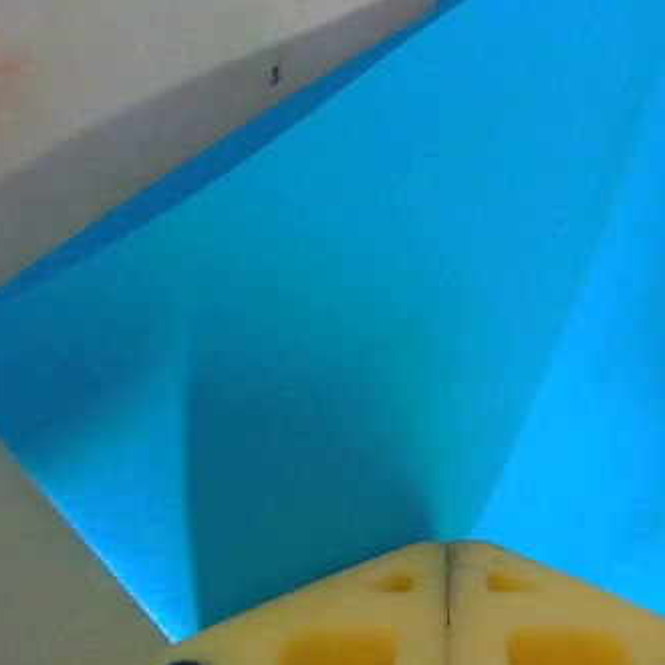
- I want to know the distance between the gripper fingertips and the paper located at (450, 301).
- The straight-line distance between the gripper tips and the paper located at (450, 301) is 1in.
